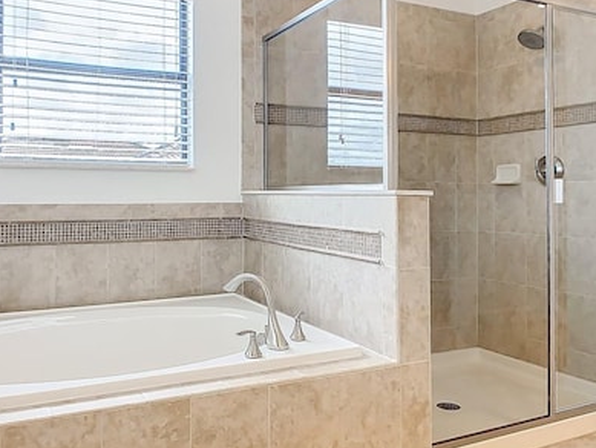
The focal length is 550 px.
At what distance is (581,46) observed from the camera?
9.30 ft

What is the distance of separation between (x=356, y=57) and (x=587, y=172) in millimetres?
1373

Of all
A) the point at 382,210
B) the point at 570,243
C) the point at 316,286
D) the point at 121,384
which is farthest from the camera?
the point at 570,243

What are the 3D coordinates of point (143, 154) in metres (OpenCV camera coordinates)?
(-0.79, -0.36, 2.71)

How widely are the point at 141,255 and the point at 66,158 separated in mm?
598

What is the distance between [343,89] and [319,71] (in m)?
0.25

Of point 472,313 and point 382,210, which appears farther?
point 472,313

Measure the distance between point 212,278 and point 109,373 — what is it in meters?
0.77

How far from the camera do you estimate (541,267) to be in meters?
2.89

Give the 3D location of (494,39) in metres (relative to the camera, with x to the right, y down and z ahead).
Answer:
(1.07, -1.02, 3.13)

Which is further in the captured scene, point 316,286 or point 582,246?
point 582,246

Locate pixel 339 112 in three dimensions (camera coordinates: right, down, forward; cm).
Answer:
(18, -51, 253)

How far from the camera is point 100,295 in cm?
261

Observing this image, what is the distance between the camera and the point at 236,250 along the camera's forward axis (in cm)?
297

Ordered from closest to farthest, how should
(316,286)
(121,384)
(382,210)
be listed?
(121,384) → (382,210) → (316,286)

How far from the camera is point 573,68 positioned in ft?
9.30

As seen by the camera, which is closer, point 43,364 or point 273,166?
point 43,364

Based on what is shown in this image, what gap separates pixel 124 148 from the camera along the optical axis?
2667 millimetres

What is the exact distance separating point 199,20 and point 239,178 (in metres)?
0.86

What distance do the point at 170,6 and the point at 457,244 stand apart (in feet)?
6.69

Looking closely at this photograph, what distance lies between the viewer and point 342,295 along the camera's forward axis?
221 cm

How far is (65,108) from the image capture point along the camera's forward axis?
99.2 inches

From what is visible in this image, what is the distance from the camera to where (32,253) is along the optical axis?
2449 mm
